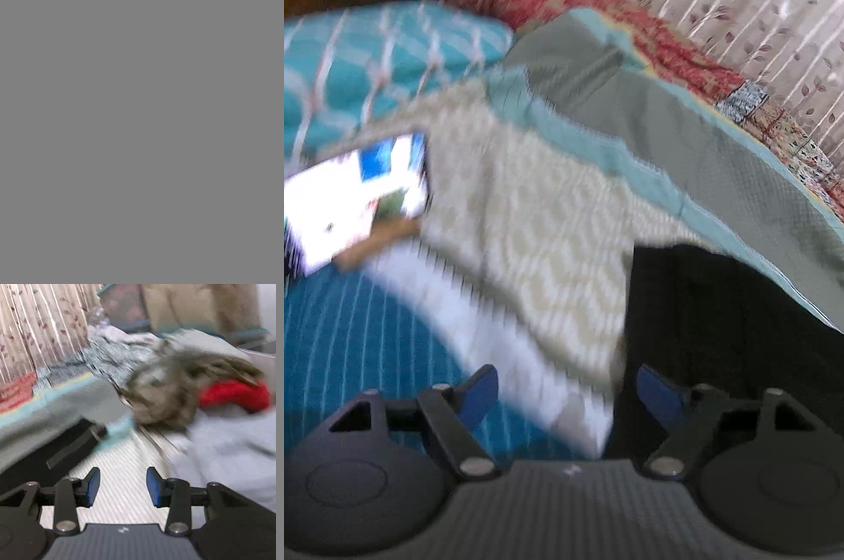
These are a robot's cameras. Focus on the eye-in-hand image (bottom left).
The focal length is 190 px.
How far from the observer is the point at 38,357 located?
3.633ft

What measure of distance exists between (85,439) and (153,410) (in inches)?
7.47

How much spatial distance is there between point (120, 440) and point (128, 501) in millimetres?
178

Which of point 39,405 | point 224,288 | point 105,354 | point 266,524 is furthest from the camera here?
point 105,354

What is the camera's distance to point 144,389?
398 mm

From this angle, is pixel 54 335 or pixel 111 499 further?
pixel 54 335

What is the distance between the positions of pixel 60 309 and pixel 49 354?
32.6cm

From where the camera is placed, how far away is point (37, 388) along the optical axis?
75.9 centimetres

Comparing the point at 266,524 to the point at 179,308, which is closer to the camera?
the point at 266,524

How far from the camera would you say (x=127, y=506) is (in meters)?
0.286

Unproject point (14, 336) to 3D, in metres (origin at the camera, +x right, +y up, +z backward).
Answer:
(-0.783, 0.564, -0.959)

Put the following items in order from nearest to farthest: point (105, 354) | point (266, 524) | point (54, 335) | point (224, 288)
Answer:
point (266, 524), point (224, 288), point (105, 354), point (54, 335)

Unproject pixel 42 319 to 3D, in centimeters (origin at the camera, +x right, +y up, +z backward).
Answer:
(-60.5, 68.2, -101.1)

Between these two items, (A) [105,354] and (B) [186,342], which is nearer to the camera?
(B) [186,342]

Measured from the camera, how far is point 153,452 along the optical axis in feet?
1.229

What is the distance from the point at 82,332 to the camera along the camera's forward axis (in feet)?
3.865

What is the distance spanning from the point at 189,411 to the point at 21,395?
2.491 feet

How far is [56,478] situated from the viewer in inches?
15.34

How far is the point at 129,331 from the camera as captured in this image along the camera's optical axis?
842 millimetres

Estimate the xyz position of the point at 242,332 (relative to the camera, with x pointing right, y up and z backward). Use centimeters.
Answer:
(36.9, 31.0, -54.4)

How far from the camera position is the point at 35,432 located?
21.72 inches

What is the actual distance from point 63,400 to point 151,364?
347mm

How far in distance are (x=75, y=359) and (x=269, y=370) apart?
942mm
